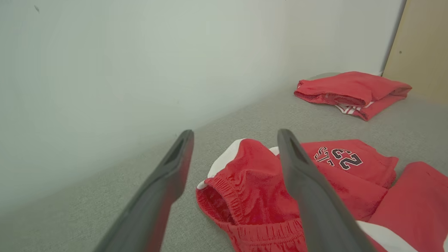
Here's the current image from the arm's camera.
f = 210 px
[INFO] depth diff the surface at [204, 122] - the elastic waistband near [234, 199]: 38 centimeters
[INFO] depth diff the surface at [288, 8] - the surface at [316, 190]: 54 centimeters
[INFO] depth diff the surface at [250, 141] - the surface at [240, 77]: -34 centimeters
